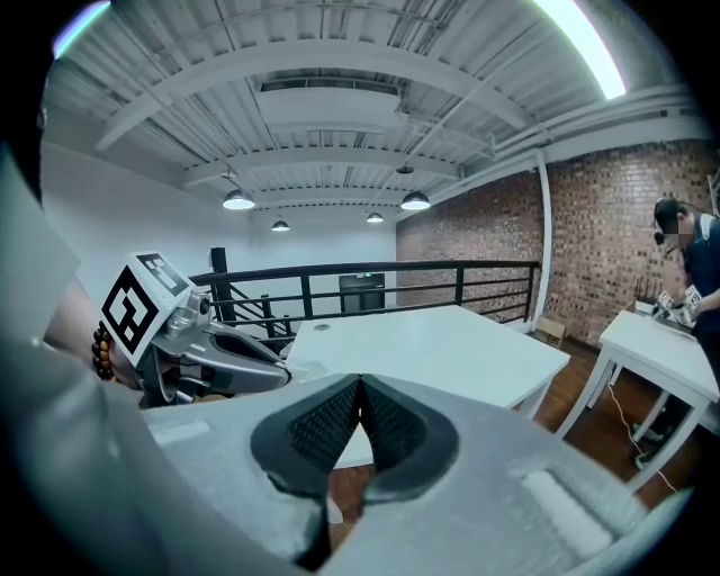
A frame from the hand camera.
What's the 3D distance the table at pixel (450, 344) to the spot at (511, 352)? 194 millimetres.
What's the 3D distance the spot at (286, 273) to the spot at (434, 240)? 4263 millimetres.
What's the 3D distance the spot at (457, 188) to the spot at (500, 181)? 1113 millimetres.
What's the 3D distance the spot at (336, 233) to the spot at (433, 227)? 3130 millimetres.
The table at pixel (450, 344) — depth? 495 millimetres.
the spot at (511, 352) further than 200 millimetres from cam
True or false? True.
